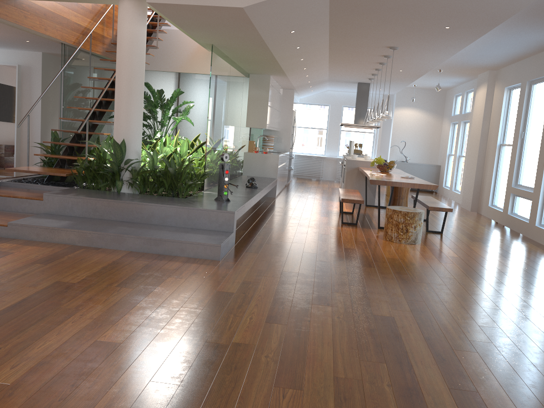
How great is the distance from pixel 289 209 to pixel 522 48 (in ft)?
13.7

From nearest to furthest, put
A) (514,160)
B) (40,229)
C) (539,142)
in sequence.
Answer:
(40,229)
(539,142)
(514,160)

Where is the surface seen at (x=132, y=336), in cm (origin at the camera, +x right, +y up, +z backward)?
(-79, -75, -279)

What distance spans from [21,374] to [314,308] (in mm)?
1888

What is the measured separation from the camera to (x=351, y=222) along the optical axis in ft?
23.7

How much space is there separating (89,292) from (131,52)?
10.6 feet

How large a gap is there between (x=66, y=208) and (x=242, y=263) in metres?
2.14

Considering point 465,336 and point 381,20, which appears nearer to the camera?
point 465,336

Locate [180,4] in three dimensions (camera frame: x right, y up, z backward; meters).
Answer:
(-0.82, 1.78, -4.39)

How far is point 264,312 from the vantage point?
10.9ft

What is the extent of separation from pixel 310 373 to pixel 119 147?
3948 millimetres

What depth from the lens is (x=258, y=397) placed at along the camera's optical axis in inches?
88.6

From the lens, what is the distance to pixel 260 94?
361 inches

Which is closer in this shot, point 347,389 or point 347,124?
point 347,389

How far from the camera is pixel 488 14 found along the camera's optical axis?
4837mm

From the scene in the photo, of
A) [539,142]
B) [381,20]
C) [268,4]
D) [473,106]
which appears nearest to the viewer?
[268,4]

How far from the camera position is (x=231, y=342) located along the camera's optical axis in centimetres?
281

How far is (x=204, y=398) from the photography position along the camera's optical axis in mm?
2206

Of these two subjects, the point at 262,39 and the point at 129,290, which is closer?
the point at 129,290

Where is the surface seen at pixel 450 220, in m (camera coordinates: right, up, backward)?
(3.00, -0.27, -8.26)

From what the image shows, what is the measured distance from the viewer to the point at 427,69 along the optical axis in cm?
858

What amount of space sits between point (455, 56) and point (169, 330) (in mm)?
7199

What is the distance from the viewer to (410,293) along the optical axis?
13.2 feet
